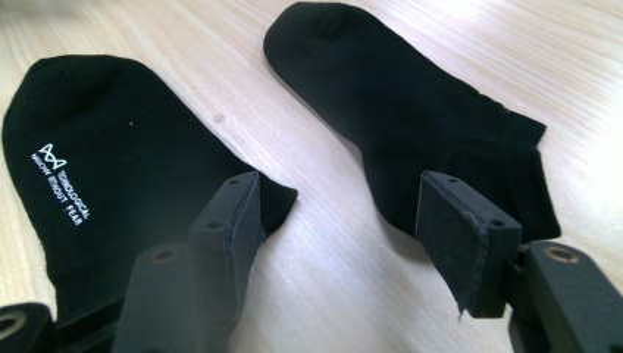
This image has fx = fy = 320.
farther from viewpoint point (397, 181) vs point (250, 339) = point (397, 181)
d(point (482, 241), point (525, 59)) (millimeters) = 179
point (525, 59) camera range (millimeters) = 193
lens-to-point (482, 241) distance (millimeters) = 68
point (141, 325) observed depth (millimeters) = 49
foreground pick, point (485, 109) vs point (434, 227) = point (434, 227)
